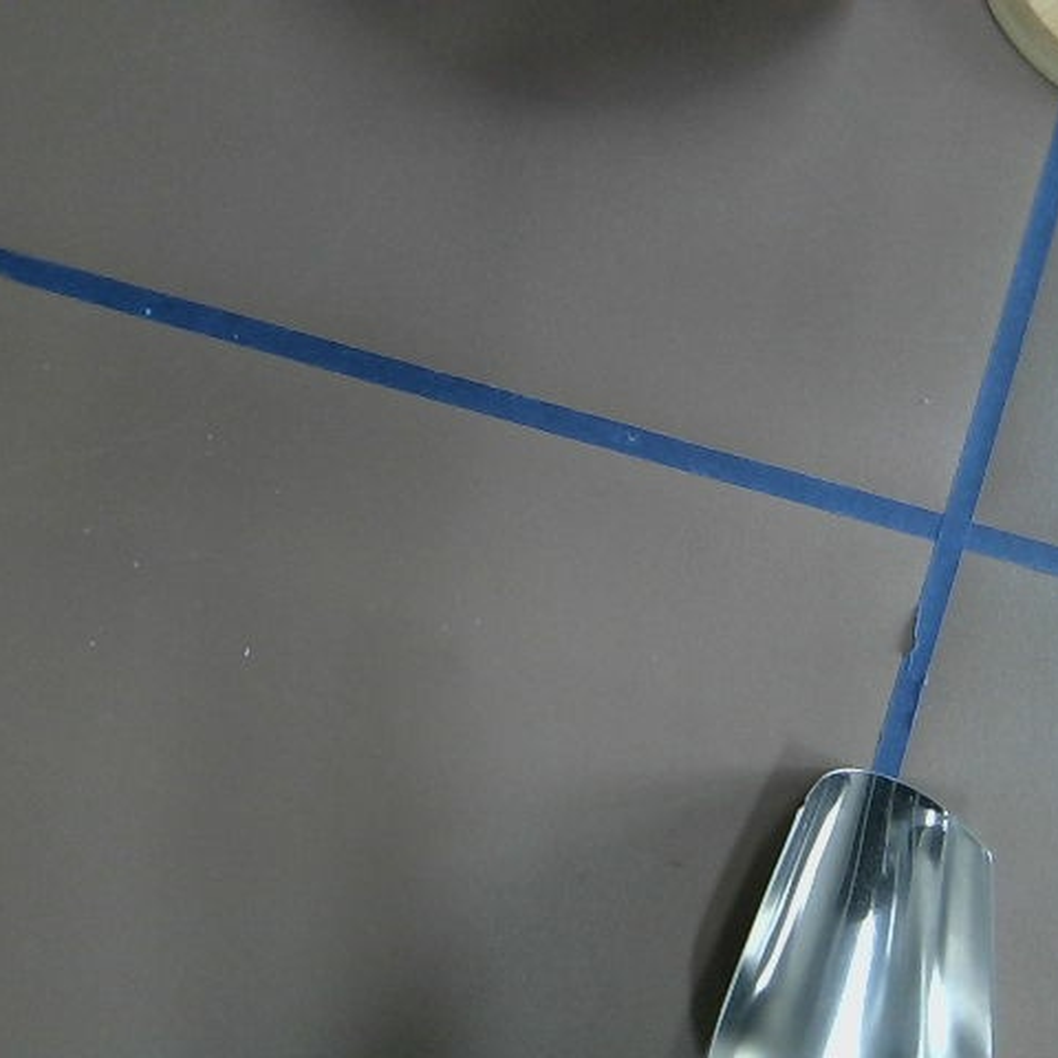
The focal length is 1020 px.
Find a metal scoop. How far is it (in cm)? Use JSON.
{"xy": [869, 953], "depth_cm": 33.9}
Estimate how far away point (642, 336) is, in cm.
35.3
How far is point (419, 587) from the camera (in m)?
0.35
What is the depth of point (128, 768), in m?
0.35
